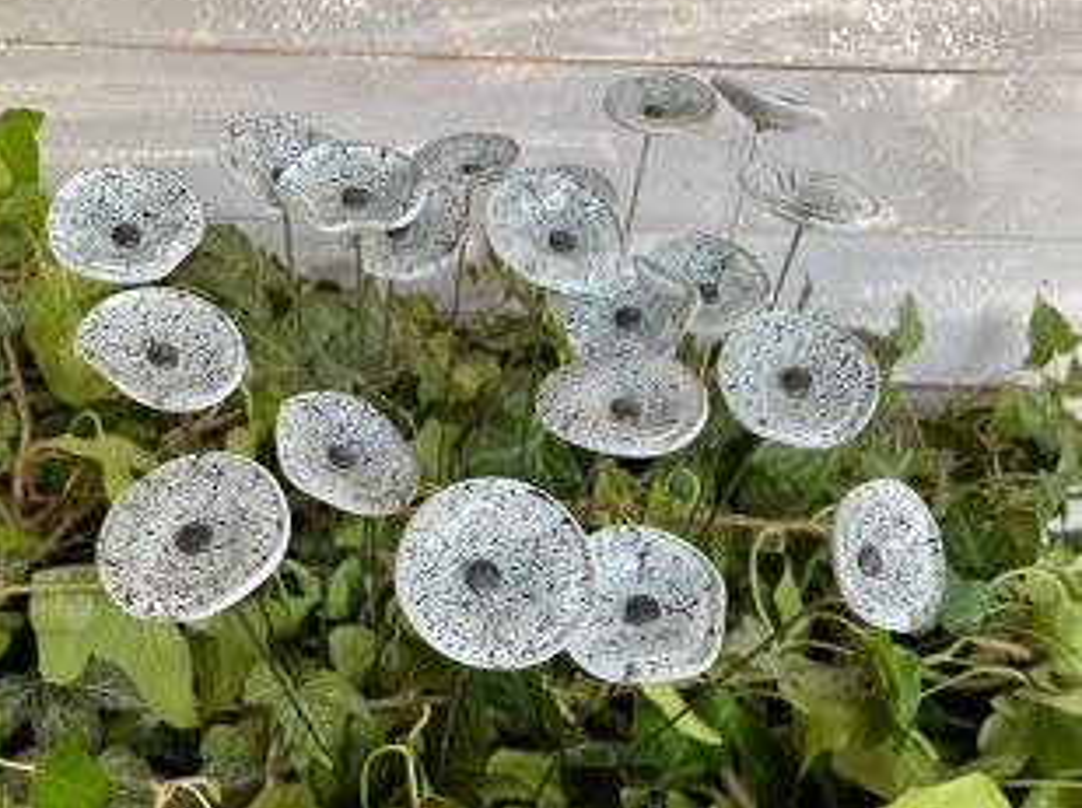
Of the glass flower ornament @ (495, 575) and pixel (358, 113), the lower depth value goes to the glass flower ornament @ (495, 575).
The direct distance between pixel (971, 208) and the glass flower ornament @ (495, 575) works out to 64.1 cm.
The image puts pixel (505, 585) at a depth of 75.9 cm.
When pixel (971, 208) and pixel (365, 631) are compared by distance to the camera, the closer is pixel (365, 631).
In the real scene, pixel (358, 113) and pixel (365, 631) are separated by 37.4 cm, point to point.
